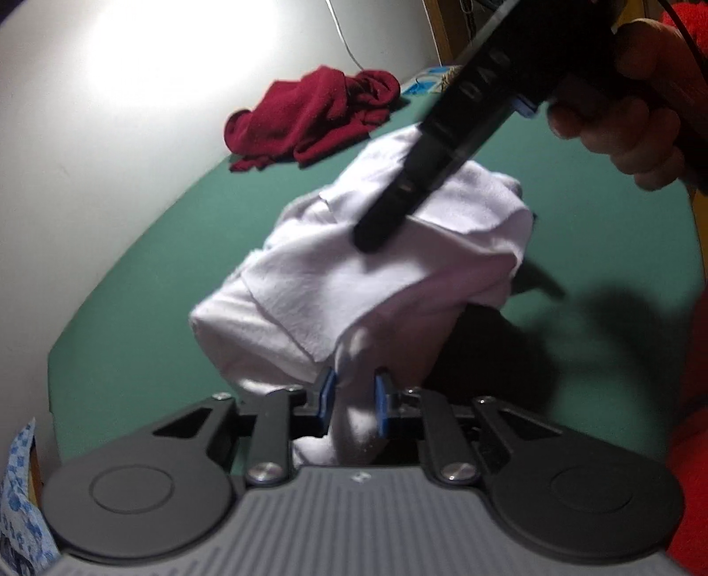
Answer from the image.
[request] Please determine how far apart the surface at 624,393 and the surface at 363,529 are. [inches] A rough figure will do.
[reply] 7 inches
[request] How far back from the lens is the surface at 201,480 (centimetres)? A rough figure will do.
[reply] 5 centimetres
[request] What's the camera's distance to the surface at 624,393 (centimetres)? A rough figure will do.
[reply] 14 centimetres
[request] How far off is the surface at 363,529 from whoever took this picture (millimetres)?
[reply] 45 millimetres
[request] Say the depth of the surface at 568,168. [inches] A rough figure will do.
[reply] 11 inches
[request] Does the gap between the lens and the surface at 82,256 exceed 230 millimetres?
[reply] yes
